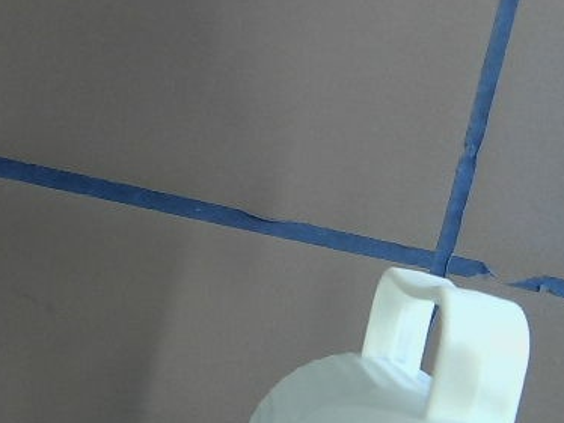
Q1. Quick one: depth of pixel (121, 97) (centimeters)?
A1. 34.7

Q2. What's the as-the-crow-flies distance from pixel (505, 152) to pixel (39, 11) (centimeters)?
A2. 24.9

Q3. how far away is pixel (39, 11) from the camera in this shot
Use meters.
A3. 0.336

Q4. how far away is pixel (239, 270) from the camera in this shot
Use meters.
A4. 0.367

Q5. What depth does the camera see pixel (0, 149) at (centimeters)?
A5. 34.0

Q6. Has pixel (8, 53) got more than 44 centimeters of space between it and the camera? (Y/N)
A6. N

